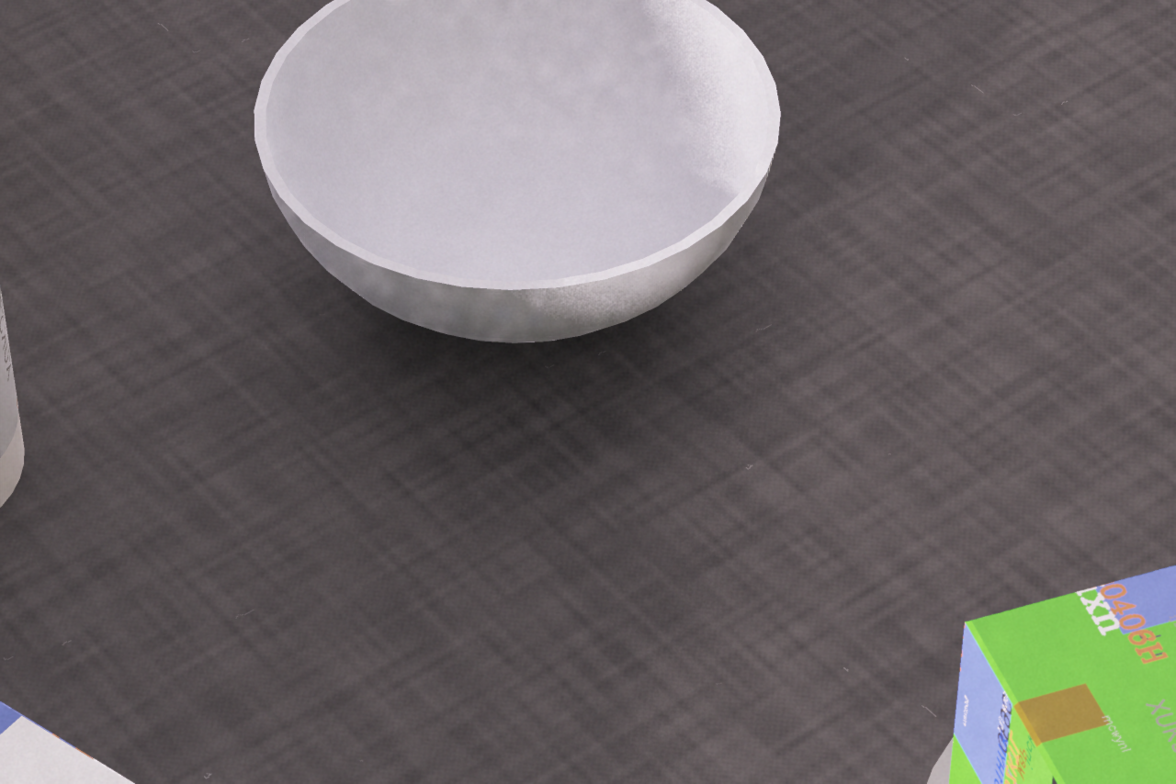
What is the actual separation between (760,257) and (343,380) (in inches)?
4.66

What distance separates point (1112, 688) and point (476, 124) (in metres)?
0.444

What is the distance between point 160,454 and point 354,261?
0.071 meters

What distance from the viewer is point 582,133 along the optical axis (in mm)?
1037

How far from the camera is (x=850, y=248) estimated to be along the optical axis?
1016 mm

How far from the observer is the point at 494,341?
0.968 m

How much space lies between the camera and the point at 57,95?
106.2cm

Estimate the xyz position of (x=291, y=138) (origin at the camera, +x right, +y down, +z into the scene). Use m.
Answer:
(-0.078, -0.067, 1.001)

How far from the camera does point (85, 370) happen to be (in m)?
0.983

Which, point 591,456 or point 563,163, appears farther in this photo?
point 563,163

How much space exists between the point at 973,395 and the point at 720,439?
0.220 ft

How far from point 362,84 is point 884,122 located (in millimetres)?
145

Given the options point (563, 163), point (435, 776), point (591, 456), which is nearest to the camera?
point (435, 776)

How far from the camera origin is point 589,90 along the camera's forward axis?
3.406ft

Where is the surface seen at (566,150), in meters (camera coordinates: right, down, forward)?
(-0.006, -0.066, 1.037)

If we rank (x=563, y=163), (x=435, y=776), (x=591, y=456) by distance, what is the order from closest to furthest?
(x=435, y=776), (x=591, y=456), (x=563, y=163)

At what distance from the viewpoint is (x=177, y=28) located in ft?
3.556

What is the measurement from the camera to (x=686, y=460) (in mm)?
959

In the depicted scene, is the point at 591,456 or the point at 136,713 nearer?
the point at 136,713

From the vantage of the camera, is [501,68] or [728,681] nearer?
[728,681]

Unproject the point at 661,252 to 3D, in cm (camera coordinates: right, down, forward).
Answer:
(1.8, -3.4, 94.4)

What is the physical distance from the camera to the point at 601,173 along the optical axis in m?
1.031

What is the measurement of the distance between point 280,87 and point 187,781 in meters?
0.204
